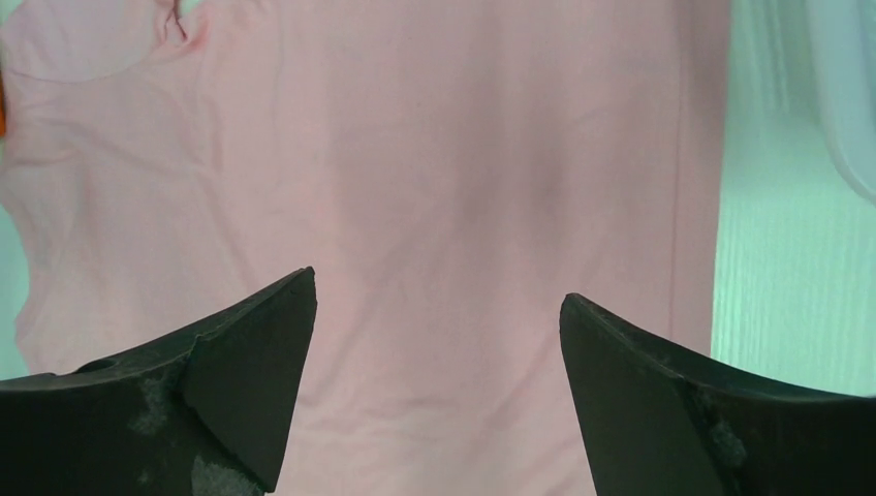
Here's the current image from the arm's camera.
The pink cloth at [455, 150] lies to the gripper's right.
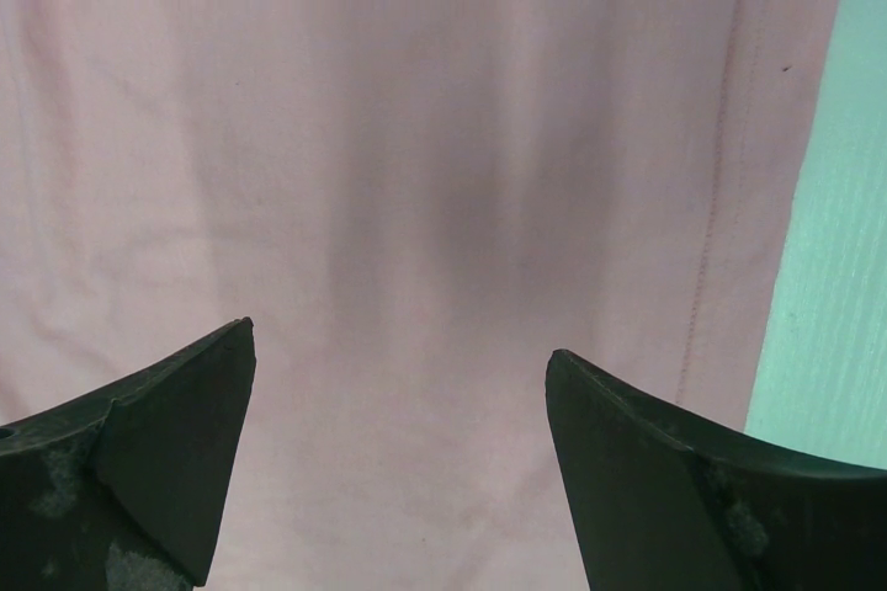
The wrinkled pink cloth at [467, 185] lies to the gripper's right.
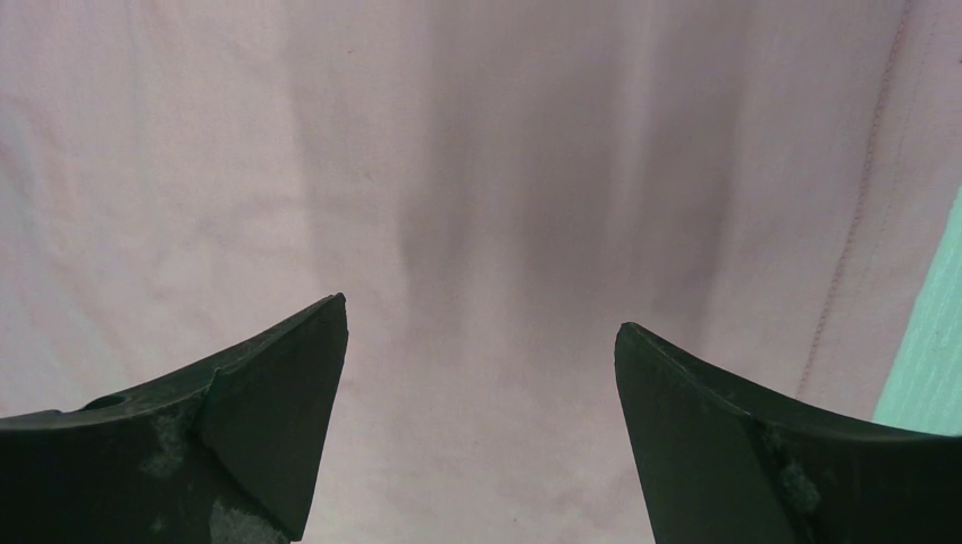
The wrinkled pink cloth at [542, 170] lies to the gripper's right.
